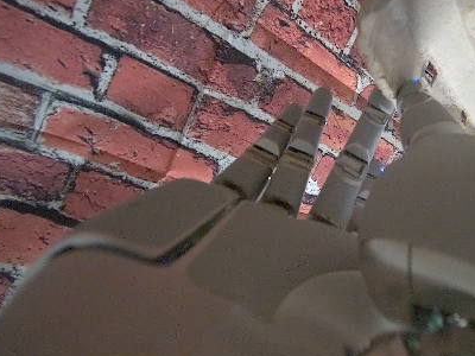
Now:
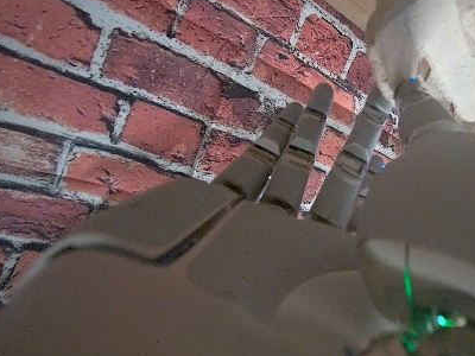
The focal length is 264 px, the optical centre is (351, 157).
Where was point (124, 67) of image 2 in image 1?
[110, 17]
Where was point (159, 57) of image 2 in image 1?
[150, 11]
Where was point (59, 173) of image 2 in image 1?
[38, 128]
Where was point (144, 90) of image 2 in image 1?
[132, 46]
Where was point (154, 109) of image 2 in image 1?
[143, 68]
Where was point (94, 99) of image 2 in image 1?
[76, 49]
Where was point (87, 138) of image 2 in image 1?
[68, 92]
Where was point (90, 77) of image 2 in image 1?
[73, 25]
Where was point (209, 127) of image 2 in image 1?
[201, 92]
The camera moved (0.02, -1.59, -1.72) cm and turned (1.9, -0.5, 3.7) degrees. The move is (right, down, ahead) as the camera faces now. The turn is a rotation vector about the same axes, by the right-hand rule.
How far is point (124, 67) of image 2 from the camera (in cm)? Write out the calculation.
Same point in image 1: (110, 17)
Lens distortion: small, but non-square pixels can throw off triangulation
Estimated depth ~ 31.6 cm
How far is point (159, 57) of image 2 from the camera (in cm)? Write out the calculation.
Same point in image 1: (150, 11)
Lens distortion: small, but non-square pixels can throw off triangulation
Estimated depth ~ 32.9 cm
